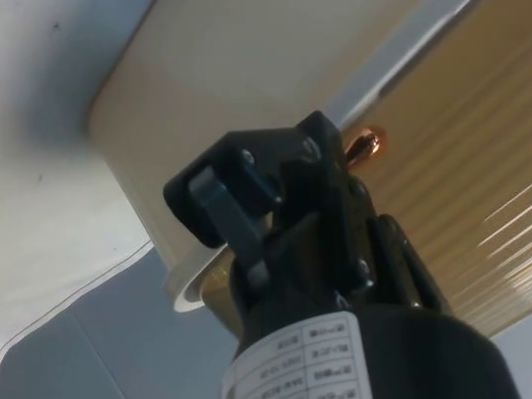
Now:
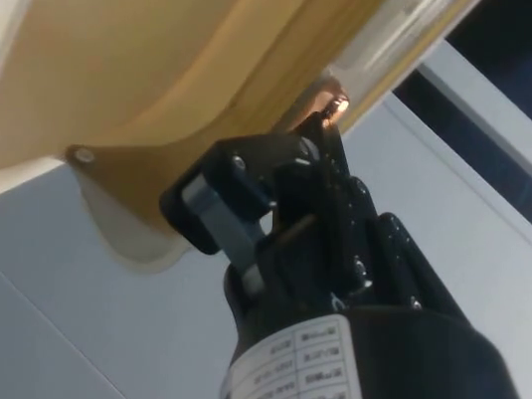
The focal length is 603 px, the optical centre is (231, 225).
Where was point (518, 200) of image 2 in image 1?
out of view
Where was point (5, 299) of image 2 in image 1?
[94, 377]
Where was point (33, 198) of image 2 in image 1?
[139, 285]
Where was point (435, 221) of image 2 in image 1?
out of view
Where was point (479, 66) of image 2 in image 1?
out of view
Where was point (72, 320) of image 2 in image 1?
out of view
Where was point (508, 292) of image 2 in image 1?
out of view
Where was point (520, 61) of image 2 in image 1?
out of view
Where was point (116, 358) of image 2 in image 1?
out of view
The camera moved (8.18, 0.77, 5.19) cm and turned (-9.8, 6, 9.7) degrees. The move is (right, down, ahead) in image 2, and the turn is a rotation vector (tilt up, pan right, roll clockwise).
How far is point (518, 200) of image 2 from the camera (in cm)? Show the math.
Same point in image 1: out of view, so can't triangulate
Depth by eye ≈ 192.8 cm
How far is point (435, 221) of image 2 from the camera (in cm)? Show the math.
Same point in image 1: out of view, so can't triangulate
Depth by eye ≈ 135.4 cm
